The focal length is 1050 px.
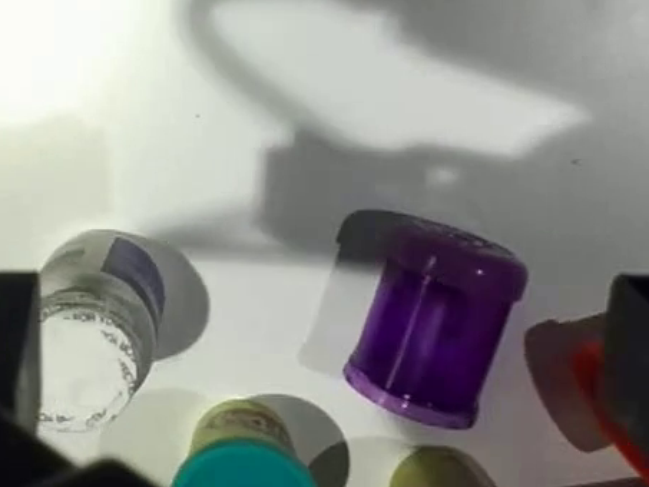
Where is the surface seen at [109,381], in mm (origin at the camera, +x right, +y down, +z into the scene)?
(-62, 40, 302)

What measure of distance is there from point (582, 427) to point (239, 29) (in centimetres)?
19.0

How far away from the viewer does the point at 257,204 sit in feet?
1.257

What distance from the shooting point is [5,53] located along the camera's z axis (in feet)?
1.194

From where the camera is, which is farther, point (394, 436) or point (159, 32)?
point (394, 436)

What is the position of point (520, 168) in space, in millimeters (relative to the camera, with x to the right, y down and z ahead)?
(67, -27, 387)

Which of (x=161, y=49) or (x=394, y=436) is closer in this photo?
(x=161, y=49)

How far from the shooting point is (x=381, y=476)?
0.410m

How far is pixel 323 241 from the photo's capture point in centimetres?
38.8

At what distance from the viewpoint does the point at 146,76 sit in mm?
370

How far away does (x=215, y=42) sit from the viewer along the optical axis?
14.54 inches

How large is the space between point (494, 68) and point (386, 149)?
0.152 ft

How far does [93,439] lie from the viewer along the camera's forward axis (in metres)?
0.399

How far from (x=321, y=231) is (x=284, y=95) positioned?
51 millimetres

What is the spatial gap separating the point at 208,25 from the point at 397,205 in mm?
93

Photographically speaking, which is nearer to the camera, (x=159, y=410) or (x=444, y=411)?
(x=444, y=411)

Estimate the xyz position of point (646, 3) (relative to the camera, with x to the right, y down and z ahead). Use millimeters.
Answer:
(107, -82, 377)

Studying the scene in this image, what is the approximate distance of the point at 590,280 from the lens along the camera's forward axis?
398 millimetres

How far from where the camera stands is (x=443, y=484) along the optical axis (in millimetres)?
374

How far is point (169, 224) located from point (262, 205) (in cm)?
3.5

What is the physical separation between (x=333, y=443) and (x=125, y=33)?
170mm
